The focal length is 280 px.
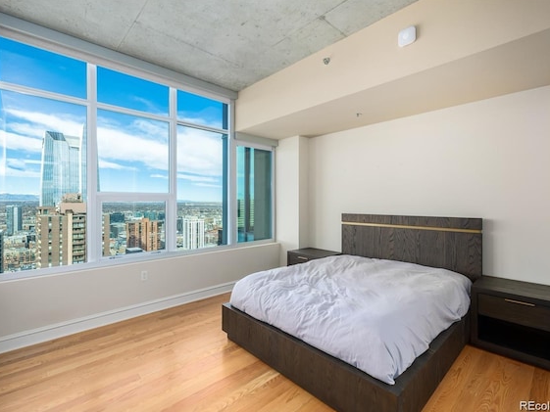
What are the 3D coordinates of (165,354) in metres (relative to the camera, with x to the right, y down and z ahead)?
(-0.94, 1.27, 2.38)

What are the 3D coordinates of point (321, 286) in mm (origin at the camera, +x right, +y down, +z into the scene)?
(406, 710, 2494)

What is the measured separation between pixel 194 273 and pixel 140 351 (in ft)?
4.31

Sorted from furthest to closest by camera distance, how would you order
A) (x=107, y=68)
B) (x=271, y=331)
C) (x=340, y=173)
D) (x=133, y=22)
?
(x=340, y=173) → (x=107, y=68) → (x=133, y=22) → (x=271, y=331)

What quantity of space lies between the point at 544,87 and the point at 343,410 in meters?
3.26

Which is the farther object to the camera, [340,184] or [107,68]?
[340,184]

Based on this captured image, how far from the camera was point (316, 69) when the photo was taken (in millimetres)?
3063

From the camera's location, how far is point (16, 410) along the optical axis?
1.73m

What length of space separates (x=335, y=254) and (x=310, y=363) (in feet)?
7.43

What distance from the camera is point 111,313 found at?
9.80 feet

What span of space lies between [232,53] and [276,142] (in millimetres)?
1872

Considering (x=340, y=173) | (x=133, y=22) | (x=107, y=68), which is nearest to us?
(x=133, y=22)

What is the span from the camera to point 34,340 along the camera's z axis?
2.54 metres

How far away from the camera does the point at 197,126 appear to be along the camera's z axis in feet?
12.7

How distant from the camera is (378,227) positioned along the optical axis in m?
3.66

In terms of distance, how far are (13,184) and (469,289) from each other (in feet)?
14.4

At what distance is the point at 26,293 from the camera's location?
8.20 feet

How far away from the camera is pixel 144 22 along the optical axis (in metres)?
2.55

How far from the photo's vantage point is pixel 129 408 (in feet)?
5.76

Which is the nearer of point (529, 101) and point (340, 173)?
point (529, 101)

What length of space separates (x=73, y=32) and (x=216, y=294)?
3363mm

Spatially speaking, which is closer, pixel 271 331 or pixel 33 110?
pixel 271 331

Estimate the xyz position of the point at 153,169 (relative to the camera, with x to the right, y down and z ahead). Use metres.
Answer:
(-1.50, -0.45, 3.44)
